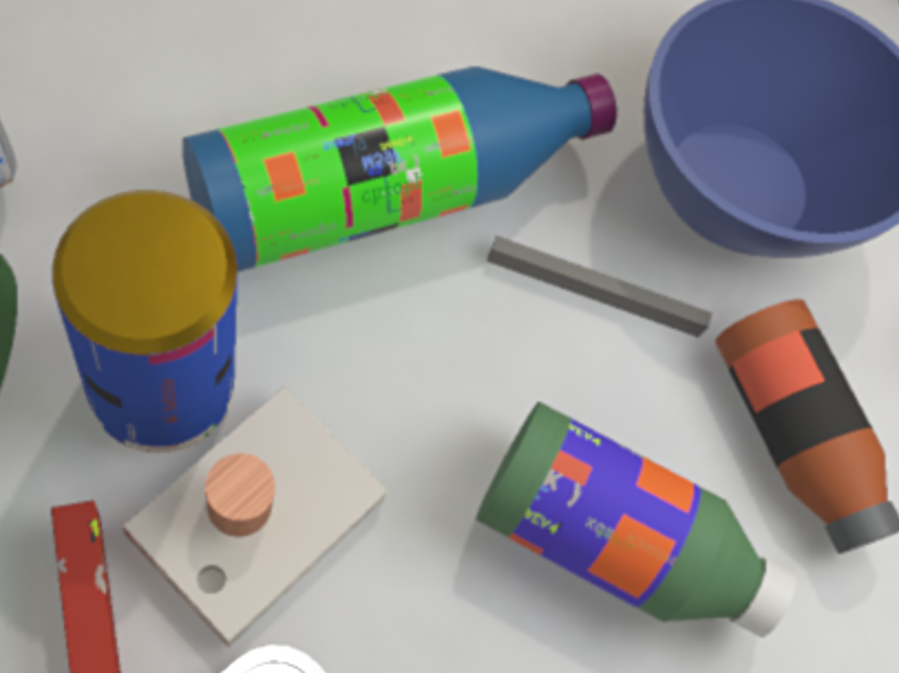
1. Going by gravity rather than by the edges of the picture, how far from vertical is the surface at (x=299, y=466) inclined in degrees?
90°
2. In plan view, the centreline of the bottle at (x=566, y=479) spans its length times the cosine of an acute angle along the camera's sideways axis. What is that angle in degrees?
26°
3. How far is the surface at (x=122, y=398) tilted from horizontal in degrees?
90°
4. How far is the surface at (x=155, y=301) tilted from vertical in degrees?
90°
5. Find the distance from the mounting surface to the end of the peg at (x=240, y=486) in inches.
1 inch
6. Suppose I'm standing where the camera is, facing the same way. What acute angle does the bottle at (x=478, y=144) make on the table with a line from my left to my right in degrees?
22°
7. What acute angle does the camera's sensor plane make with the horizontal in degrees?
26°
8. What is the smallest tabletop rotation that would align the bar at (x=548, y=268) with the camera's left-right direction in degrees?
17°
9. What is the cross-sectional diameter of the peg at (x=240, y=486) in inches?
1 inch
